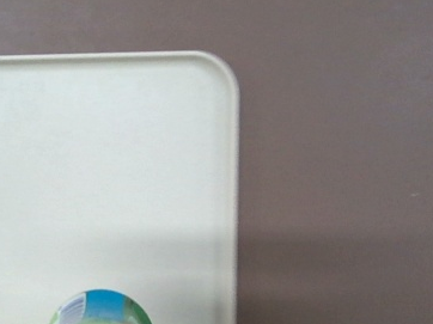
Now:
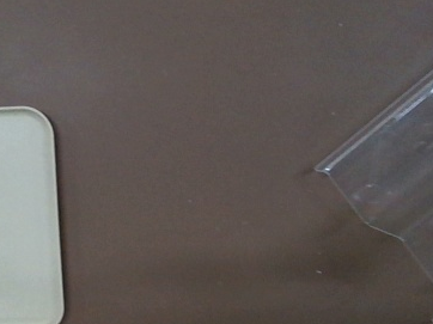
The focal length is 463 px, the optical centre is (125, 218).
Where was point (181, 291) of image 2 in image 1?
[394, 320]
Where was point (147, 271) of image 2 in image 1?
[350, 294]
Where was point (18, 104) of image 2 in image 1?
[182, 48]
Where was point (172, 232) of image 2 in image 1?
[390, 239]
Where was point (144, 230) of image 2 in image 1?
[351, 235]
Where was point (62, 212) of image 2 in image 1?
[238, 209]
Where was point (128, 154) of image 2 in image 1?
[338, 127]
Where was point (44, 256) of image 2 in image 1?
[209, 273]
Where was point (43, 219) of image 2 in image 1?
[211, 219]
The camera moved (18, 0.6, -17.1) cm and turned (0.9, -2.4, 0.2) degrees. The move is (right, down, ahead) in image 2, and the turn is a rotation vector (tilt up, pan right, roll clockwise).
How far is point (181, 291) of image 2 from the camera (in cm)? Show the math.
Same point in image 1: (394, 320)
Lens distortion: small
Corrected for the turn = (394, 320) rotated by (-0.9, 2.4, -0.2) degrees = (422, 329)
Parallax in x = 422 - 181 = 241 px
Pixels from centre = 422 - 125 = 297 px
Depth = (focal length * move right - pixels from centre * move ahead) / parallax = (463 * 18 - 297 * (-17.1)) / 241 = (8334 - (-5078.7)) / 241 = 13412.7 / 241 = 55.7 cm
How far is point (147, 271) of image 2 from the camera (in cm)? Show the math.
Same point in image 1: (350, 294)
Lens distortion: small
Corrected for the turn = (350, 294) rotated by (-0.9, 2.4, -0.2) degrees = (375, 302)
Parallax in x = 375 - 147 = 228 px
Pixels from centre = 375 - 125 = 250 px
Depth = (focal length * move right - pixels from centre * move ahead) / parallax = (463 * 18 - 250 * (-17.1)) / 228 = (8334 - (-4275)) / 228 = 12609 / 228 = 55.3 cm
